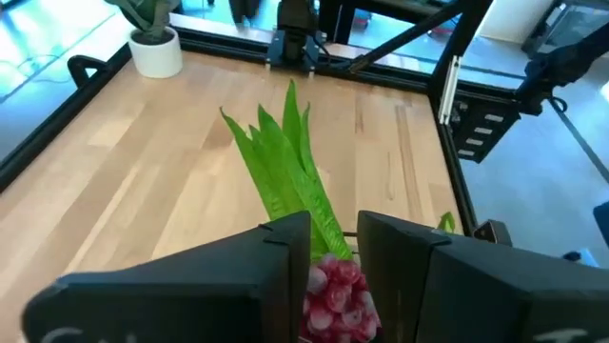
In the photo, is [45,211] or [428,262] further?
[45,211]

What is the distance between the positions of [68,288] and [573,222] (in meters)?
2.184

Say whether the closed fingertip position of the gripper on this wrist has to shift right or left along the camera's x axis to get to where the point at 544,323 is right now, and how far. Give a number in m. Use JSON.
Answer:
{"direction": "right", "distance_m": 0.019}

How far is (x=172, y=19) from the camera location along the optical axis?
2.866 ft

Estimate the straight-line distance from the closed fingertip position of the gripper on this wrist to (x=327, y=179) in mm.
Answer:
461

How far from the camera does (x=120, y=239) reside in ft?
1.408

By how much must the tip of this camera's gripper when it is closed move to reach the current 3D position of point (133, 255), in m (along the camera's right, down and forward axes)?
(-0.246, 0.092, 0.307)

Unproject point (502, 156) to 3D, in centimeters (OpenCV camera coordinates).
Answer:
(125.1, -11.3, 195.1)

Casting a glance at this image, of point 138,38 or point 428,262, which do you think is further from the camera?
point 138,38

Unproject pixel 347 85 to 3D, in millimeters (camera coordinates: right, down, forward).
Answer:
(107, -234, 809)

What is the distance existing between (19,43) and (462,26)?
3.114 meters

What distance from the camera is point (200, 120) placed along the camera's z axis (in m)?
0.628

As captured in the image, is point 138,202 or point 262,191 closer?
point 262,191

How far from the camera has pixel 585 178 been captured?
6.294 feet

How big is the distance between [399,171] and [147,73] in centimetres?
59.9

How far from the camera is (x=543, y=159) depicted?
199.0 centimetres

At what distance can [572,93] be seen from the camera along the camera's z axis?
2.710 metres

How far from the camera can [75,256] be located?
40.3cm

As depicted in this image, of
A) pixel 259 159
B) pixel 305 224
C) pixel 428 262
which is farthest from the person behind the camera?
pixel 259 159

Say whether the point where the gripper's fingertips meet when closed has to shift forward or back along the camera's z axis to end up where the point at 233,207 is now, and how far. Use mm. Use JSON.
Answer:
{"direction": "forward", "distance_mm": 386}

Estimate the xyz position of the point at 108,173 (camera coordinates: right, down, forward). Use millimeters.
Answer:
(-326, -1, 503)

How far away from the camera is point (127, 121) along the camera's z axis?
59.6 centimetres

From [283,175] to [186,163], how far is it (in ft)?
1.105

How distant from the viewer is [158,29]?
25.54 inches

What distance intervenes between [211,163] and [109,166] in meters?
0.165

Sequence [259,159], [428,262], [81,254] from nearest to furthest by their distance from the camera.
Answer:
[428,262] → [259,159] → [81,254]

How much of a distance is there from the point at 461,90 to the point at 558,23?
3425 millimetres
